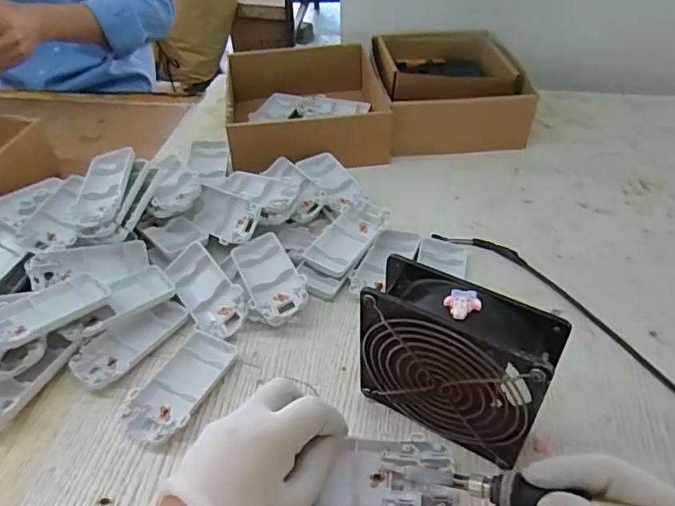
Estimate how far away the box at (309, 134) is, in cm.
66.1
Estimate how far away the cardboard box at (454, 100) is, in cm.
70.3
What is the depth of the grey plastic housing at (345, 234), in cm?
51.9
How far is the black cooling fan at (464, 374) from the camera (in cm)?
35.2
